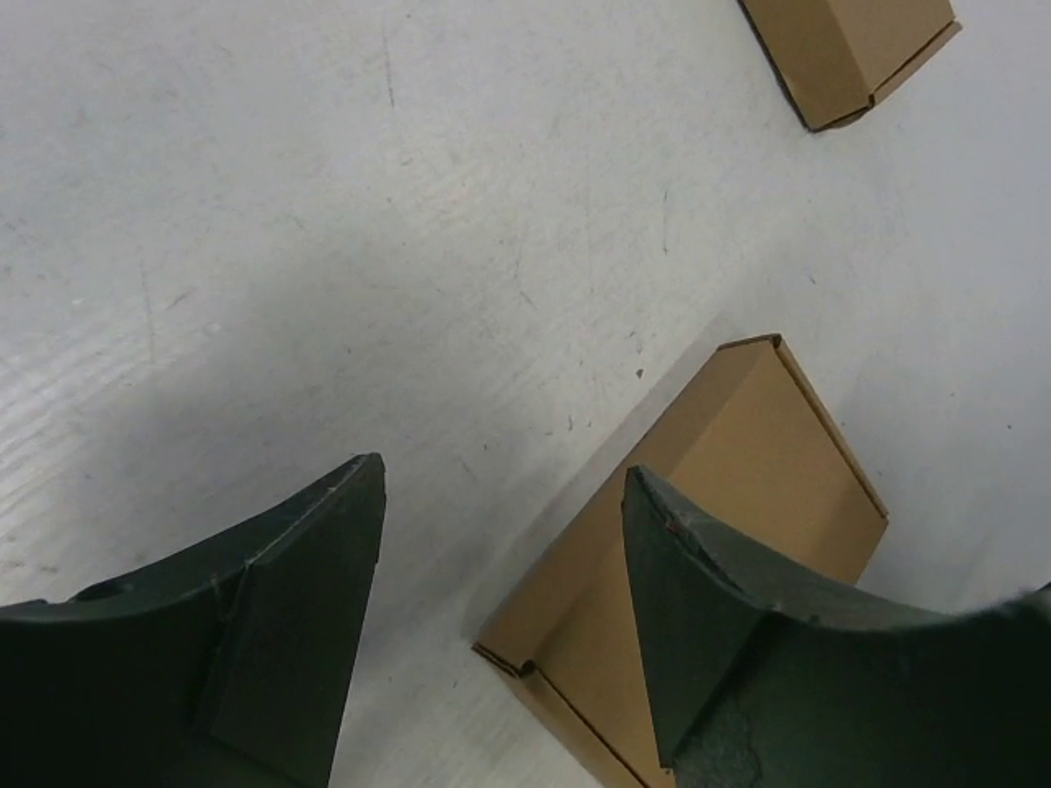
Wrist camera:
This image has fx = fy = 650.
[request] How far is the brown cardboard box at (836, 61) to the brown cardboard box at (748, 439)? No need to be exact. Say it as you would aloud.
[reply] Fifteen centimetres
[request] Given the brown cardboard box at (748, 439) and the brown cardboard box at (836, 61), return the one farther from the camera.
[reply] The brown cardboard box at (836, 61)
